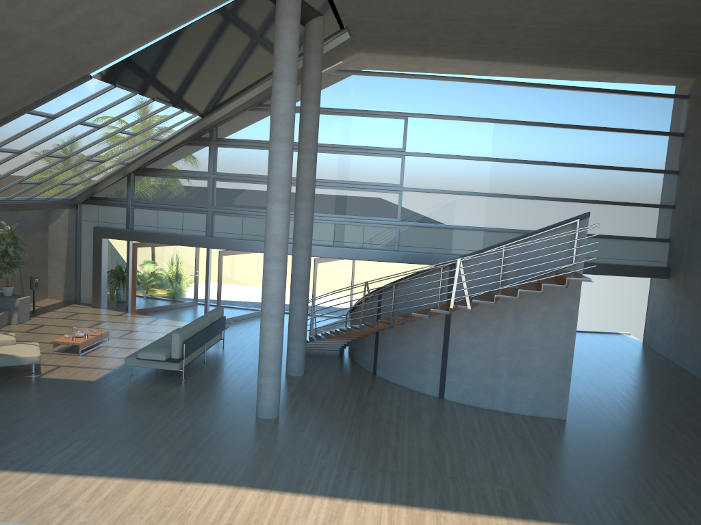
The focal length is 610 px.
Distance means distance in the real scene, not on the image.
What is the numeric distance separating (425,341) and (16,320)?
32.7 ft

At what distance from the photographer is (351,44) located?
14.1m

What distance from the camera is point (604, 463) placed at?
8.93 metres

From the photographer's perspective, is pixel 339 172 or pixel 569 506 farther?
pixel 339 172

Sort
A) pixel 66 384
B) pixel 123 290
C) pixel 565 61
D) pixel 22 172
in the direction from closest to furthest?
1. pixel 66 384
2. pixel 22 172
3. pixel 565 61
4. pixel 123 290

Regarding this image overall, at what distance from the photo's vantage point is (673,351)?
1531 centimetres

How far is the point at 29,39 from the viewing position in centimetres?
766

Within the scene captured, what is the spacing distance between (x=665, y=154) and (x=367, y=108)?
785 cm

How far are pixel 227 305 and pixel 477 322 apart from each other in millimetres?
7659

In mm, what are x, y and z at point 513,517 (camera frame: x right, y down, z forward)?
(1946, 3039, 7236)

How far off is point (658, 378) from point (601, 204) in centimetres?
465

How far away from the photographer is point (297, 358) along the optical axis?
12032 mm

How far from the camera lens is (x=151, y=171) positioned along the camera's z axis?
16348mm

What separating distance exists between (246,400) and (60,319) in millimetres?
7444

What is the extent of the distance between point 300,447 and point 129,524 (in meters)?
2.78

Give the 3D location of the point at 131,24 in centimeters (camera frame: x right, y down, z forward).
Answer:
(-306, -331, 846)

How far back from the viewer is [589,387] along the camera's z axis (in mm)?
12625

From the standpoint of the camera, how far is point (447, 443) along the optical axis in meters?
9.27

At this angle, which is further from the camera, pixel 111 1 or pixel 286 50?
pixel 286 50

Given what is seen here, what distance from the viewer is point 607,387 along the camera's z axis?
41.7 feet

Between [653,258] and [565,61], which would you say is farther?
[653,258]

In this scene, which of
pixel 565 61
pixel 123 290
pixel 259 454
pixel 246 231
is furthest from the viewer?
pixel 123 290

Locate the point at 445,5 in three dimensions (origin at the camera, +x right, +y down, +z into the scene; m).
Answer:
(1.70, -4.59, 10.80)
